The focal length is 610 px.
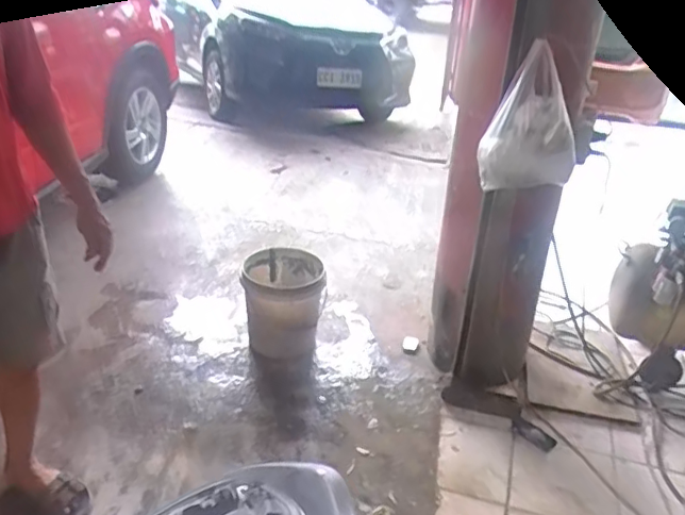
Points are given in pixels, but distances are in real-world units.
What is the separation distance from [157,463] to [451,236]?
124.7cm

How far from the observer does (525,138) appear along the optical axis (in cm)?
172.7

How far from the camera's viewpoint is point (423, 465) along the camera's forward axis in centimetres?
191.8

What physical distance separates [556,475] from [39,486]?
5.041 feet

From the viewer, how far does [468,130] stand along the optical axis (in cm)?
194.3

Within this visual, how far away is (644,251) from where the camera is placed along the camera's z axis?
2413mm

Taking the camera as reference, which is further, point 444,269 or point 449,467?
point 444,269

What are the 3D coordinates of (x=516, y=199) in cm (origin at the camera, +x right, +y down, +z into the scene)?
(55.4, -18.5, 193.8)

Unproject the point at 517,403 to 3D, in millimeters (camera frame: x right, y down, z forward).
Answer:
(619, 517, 2152)

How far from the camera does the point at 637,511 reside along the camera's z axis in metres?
1.808

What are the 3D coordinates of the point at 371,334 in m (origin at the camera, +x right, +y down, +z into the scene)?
(0.122, 0.322, 2.544)

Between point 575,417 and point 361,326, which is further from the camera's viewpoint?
point 361,326

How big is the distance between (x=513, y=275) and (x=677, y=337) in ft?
2.287

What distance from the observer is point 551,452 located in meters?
2.001

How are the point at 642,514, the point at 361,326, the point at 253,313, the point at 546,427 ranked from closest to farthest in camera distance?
the point at 642,514
the point at 546,427
the point at 253,313
the point at 361,326

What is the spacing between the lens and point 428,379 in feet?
7.662

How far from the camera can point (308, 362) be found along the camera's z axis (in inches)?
91.48

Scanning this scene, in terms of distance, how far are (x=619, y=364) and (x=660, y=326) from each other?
29.0cm

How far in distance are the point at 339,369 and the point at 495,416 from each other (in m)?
0.598

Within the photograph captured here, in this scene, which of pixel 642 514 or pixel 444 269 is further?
pixel 444 269

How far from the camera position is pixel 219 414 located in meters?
2.060

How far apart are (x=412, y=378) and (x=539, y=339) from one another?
625mm

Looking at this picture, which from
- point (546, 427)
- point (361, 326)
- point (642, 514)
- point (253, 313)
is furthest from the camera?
point (361, 326)
